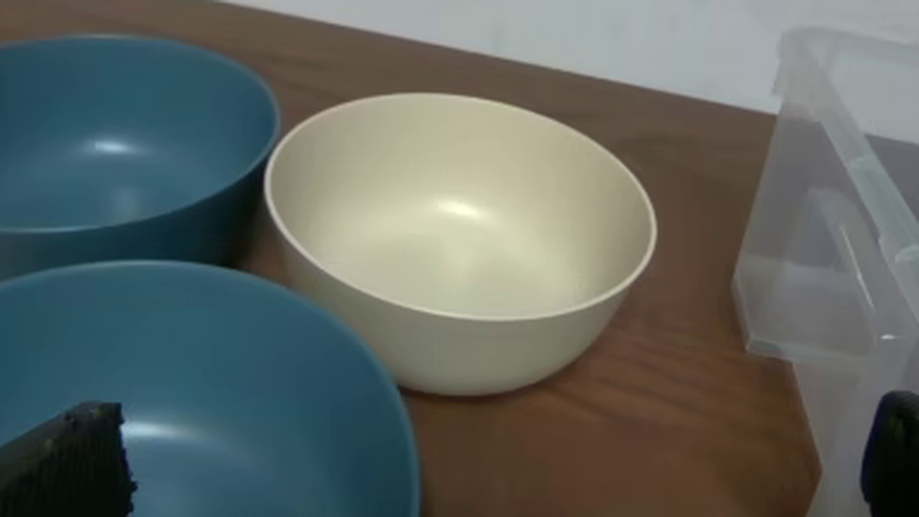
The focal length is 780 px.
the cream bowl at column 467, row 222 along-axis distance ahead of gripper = 28.7 centimeters.
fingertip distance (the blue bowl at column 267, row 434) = 19.3 centimeters.
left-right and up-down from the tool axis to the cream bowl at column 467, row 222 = Left by 0.8 centimeters; down by 13.7 centimeters.
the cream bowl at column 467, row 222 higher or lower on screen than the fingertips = Higher.
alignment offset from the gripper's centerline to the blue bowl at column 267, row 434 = Left by 7.3 centimeters; down by 12.7 centimeters.
